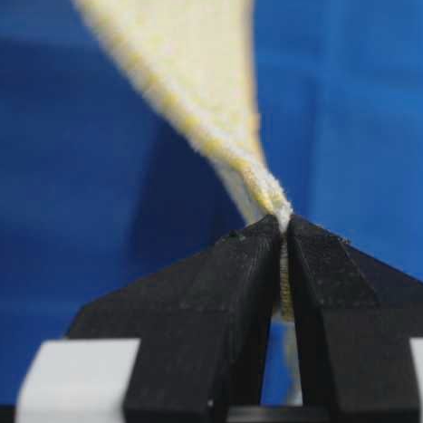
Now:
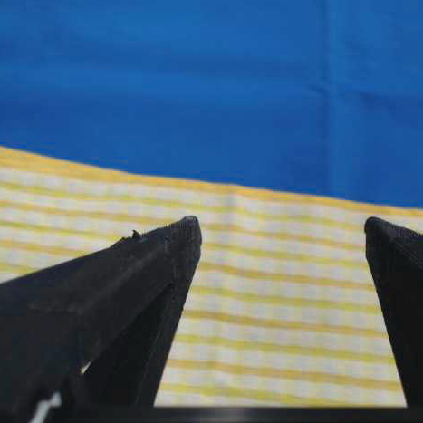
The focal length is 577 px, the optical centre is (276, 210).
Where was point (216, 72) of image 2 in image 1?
out of view
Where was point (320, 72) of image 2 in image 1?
out of view
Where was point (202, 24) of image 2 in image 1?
out of view
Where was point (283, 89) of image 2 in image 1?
out of view
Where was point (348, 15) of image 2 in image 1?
out of view
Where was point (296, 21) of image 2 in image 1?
out of view
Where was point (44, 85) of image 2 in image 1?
out of view
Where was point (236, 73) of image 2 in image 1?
out of view
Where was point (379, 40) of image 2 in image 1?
out of view
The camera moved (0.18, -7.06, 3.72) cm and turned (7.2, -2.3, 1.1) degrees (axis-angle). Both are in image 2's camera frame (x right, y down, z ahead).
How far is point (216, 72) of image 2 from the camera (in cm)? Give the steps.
Same point in image 1: out of view, so can't triangulate
Depth by eye ≈ 39.4 cm
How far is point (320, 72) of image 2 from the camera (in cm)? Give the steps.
Same point in image 1: out of view, so can't triangulate
Depth by eye ≈ 40.3 cm
